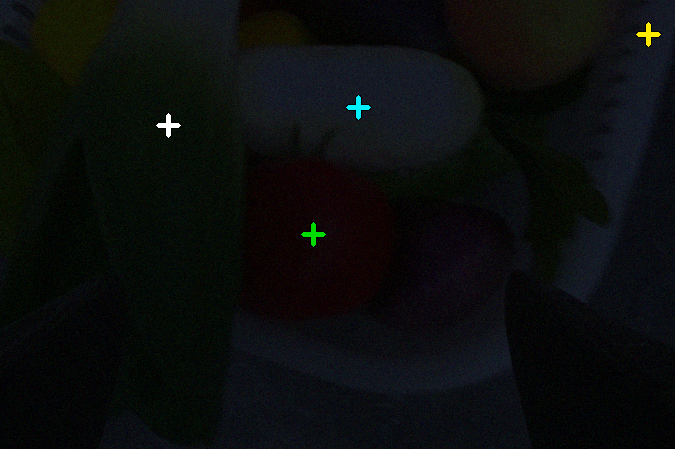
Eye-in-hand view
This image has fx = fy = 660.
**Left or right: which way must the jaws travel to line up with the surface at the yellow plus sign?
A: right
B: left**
A

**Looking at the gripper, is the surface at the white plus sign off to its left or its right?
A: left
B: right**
A

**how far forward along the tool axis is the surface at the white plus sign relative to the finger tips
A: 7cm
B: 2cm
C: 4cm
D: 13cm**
A

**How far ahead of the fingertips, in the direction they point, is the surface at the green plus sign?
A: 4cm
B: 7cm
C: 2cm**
B

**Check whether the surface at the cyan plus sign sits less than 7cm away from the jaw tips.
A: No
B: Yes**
A

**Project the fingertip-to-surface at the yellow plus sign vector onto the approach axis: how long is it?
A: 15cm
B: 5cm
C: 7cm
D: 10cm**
A

